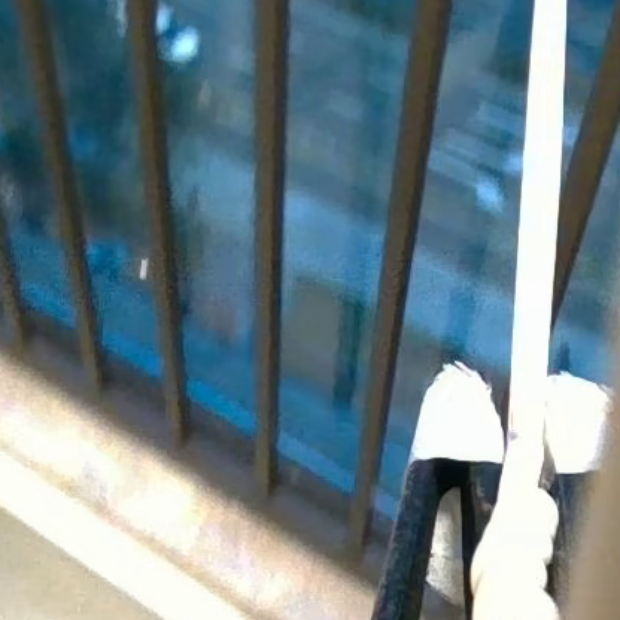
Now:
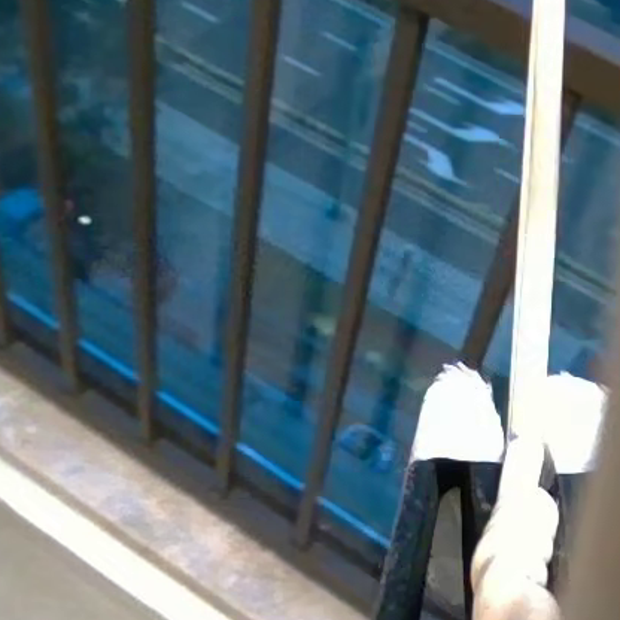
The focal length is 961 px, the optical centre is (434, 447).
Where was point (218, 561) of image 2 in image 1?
[176, 518]
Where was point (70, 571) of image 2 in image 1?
[38, 549]
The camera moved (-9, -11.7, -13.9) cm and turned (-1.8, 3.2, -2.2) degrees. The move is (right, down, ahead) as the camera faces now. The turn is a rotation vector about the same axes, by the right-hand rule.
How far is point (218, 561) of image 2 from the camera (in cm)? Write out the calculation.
Same point in image 1: (176, 518)
Lens distortion: small
Corrected for the turn = (176, 518) rotated by (1.8, -3.2, 2.2) degrees = (116, 478)
Disparity in x = 116 - 218 = -102 px
Pixels from centre = 116 - 434 = -318 px
Depth = (focal length * move right - pixels from centre * move ahead) / disparity = (961 * (-9) - (-318) * (-13.9)) / (-102) = (-8649 - 4420.2) / (-102) = -13069.2 / (-102) = 128.1 cm
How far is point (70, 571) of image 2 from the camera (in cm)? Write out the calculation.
Same point in image 1: (38, 549)
Lens distortion: small
Corrected for the turn = (38, 549) rotated by (1.8, -3.2, 2.2) degrees = (-28, 504)
Disparity in x = -28 - 70 = -98 px
Pixels from centre = -28 - 434 = -462 px
Depth = (focal length * move right - pixels from centre * move ahead) / disparity = (961 * (-9) - (-462) * (-13.9)) / (-98) = (-8649 - 6421.8) / (-98) = -15070.8 / (-98) = 153.8 cm
